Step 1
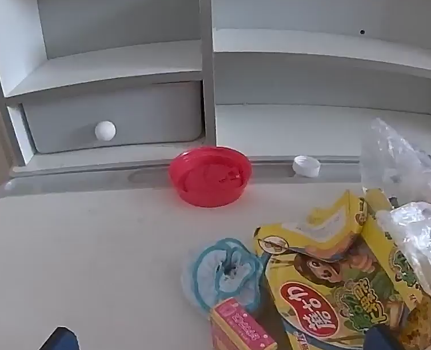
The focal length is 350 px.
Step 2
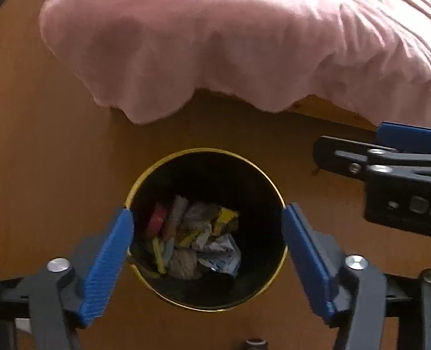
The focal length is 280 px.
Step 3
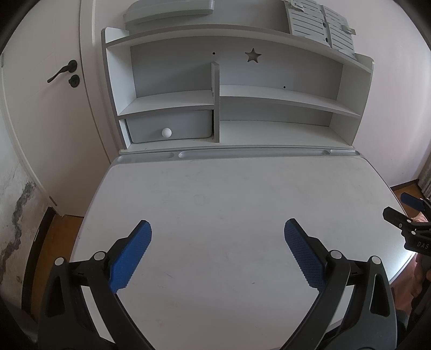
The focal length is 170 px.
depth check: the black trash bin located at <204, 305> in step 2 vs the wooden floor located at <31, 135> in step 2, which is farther the wooden floor
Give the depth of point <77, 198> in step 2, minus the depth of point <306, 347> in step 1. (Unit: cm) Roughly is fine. 42 centimetres
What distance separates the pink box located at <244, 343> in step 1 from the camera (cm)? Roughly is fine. ~17 centimetres
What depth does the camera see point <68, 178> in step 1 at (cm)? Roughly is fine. ~39 centimetres
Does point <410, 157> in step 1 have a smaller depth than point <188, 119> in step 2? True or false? true
